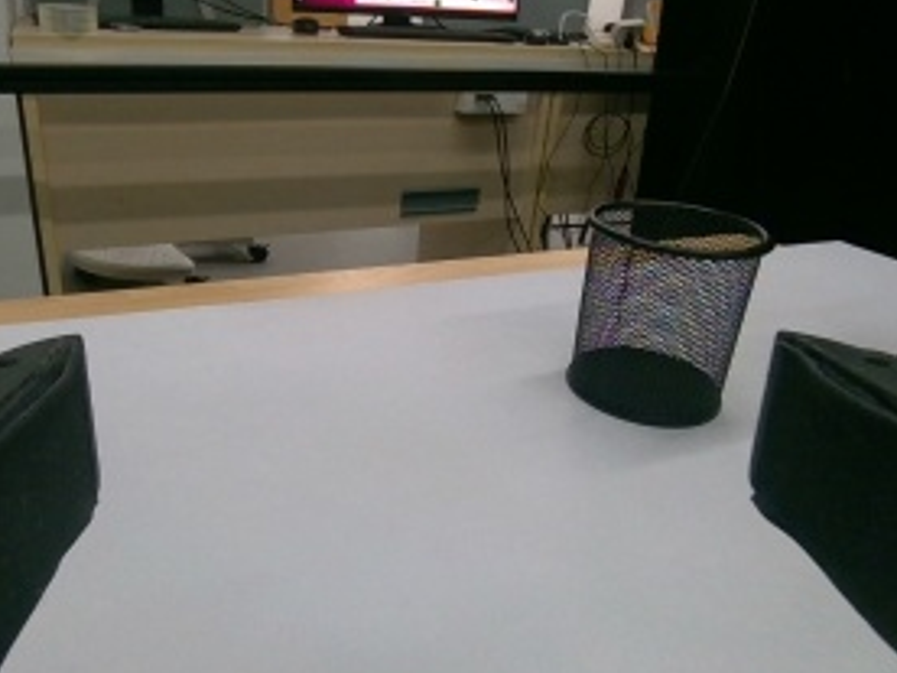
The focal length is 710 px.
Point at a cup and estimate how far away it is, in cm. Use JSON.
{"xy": [667, 313], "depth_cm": 34.4}
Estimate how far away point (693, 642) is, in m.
0.239
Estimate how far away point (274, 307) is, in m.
0.491
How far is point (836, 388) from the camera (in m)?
0.077
